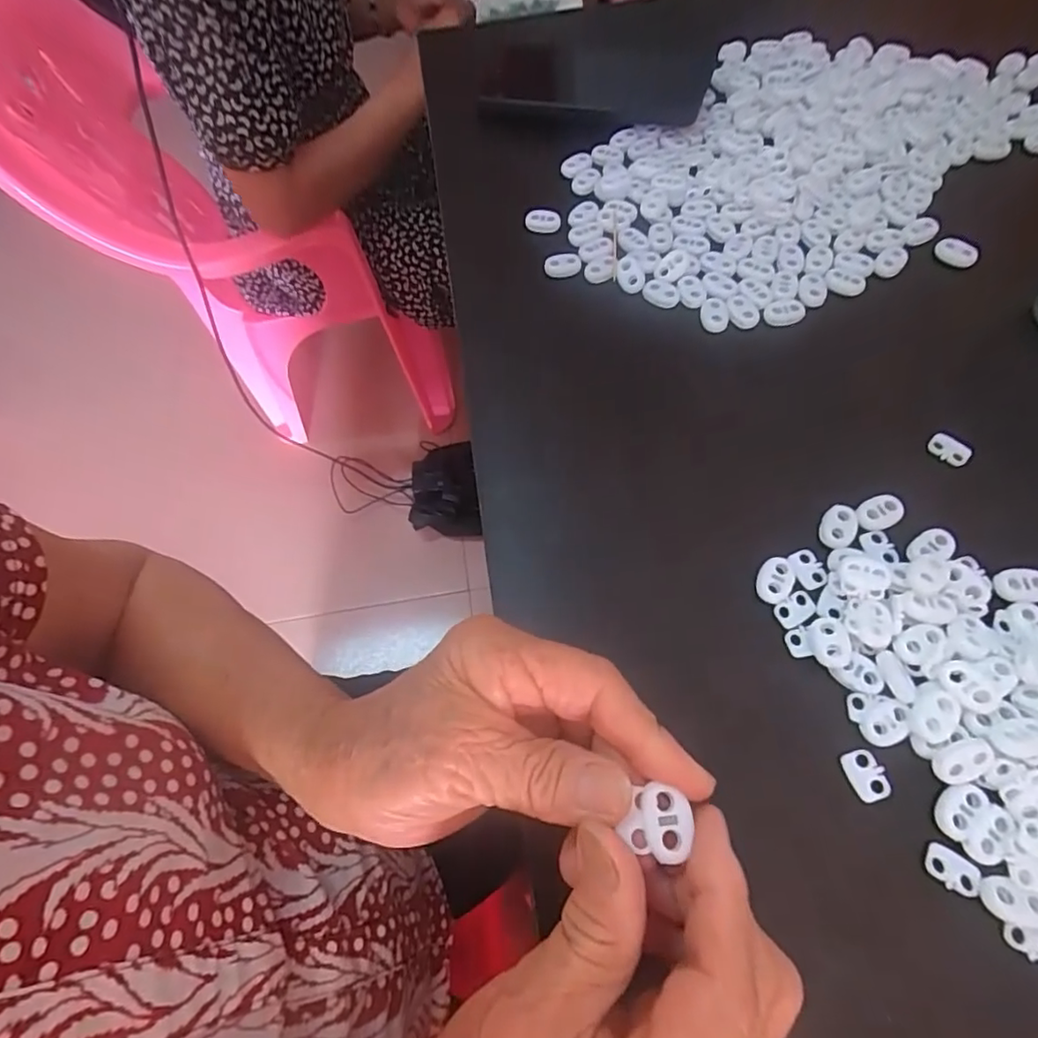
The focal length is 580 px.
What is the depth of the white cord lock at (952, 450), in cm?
29.3
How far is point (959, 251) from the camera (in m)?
0.34
